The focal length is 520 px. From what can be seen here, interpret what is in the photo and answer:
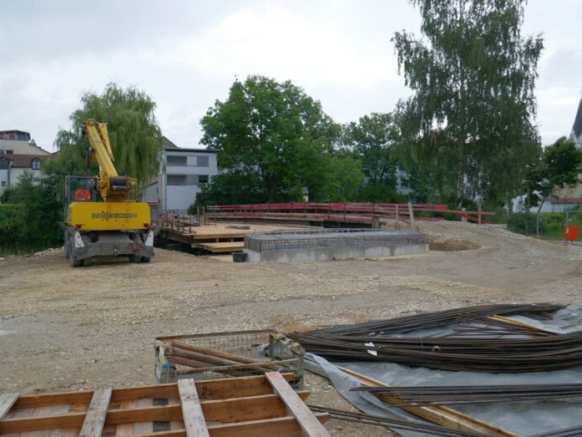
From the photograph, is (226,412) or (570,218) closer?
(226,412)

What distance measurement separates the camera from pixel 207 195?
153 ft

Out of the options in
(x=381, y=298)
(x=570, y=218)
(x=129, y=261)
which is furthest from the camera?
(x=570, y=218)

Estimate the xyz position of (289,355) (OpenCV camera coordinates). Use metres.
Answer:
(-0.02, 1.37, 5.16)

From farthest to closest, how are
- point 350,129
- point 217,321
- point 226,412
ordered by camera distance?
point 350,129
point 217,321
point 226,412

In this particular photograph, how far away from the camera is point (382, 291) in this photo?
10777mm

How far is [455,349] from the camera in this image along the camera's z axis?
5.44m

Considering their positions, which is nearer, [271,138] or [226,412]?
[226,412]

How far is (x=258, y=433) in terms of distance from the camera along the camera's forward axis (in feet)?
9.49

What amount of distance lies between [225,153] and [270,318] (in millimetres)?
37384

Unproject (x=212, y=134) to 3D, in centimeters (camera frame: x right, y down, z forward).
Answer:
(-677, -727, 4446)

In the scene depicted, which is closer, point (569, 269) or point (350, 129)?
point (569, 269)

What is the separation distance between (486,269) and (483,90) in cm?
1657

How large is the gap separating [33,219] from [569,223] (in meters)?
33.2

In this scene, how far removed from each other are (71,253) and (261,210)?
20.9m

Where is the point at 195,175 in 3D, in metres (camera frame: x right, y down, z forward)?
(-9.74, -4.44, 52.77)

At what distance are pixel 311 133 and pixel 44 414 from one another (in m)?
43.5

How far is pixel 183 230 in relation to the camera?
2296 centimetres

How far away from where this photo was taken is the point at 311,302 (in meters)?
9.60

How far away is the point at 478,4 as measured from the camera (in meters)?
28.1

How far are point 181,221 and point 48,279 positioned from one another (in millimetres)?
11587

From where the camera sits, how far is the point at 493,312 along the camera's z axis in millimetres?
7106

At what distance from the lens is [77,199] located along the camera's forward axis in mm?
16426
